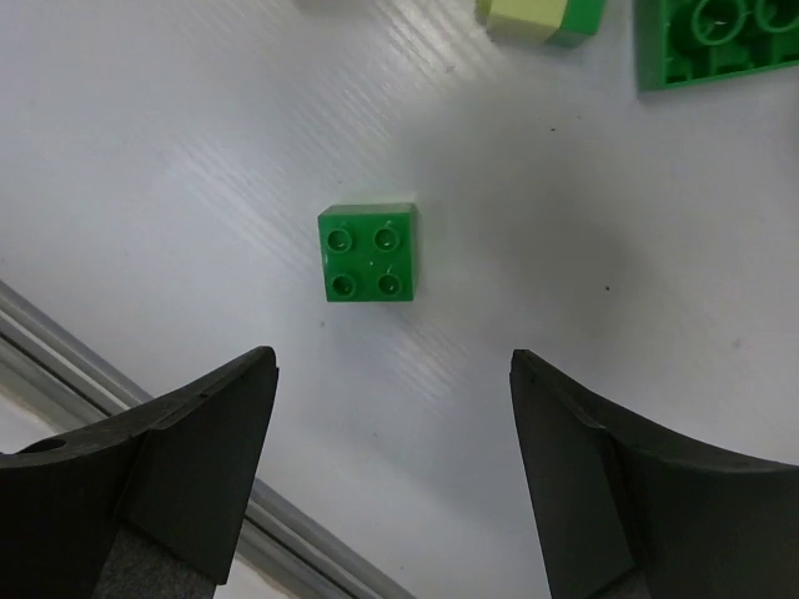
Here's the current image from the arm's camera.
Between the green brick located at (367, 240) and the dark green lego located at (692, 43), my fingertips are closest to the green brick.
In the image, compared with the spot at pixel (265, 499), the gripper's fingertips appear higher.
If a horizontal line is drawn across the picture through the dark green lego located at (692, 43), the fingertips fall below it.
